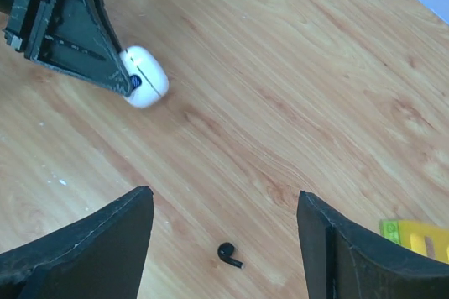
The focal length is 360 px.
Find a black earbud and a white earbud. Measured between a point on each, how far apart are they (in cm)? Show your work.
Black earbud: at (225, 251), depth ≈ 36.3 cm
White earbud: at (148, 79), depth ≈ 32.9 cm
Difference in the image plane ≈ 18.0 cm
Depth difference = 36.3 − 32.9 = 3.4 cm
Total distance = √(difference in the image plane² + depth difference²) = √(18.0² + 3.4²) = 18.3 cm
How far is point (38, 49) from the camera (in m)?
0.29
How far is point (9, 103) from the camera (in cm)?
38.9
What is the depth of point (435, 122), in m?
0.44
